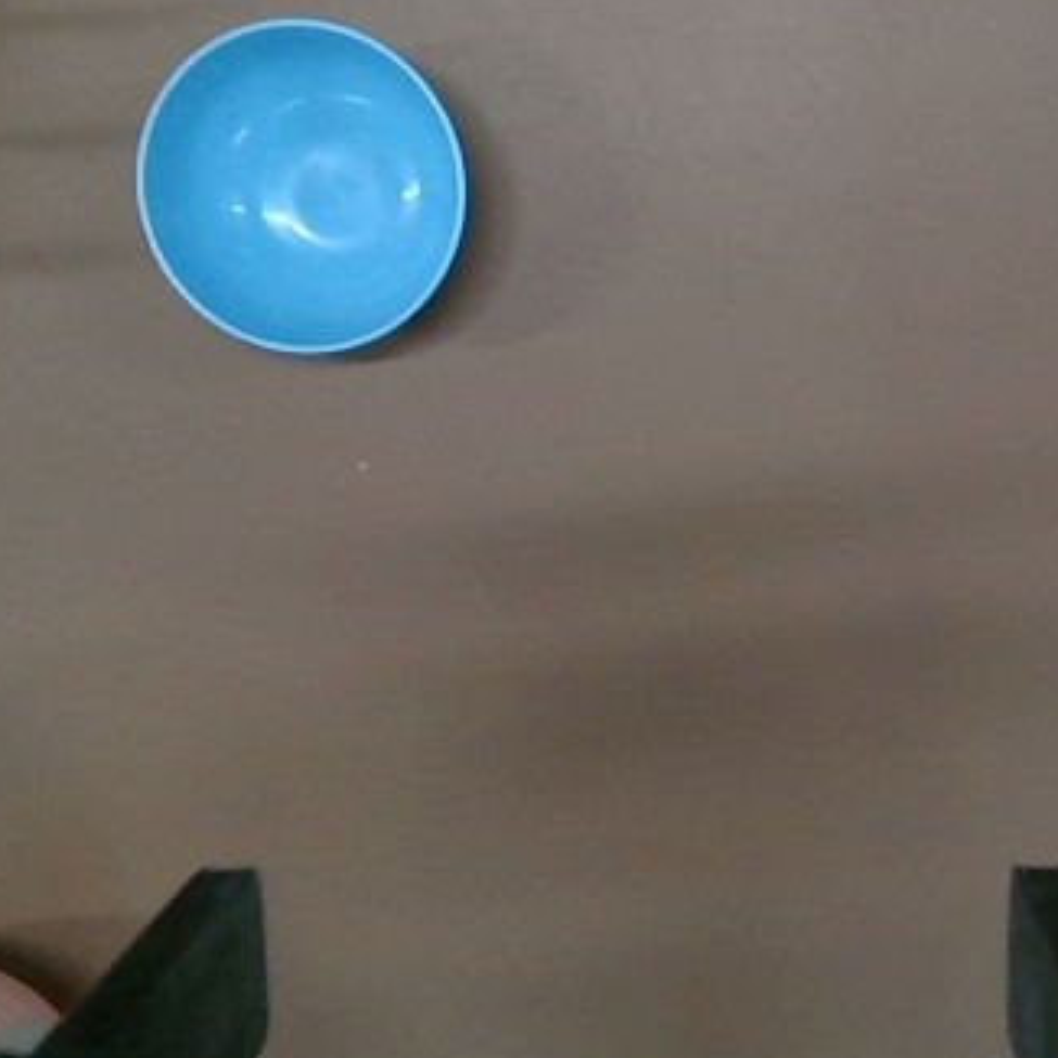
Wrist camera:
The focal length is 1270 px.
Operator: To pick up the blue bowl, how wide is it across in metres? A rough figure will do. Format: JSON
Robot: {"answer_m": 0.13}
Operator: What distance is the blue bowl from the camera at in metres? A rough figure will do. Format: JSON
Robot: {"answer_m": 0.55}
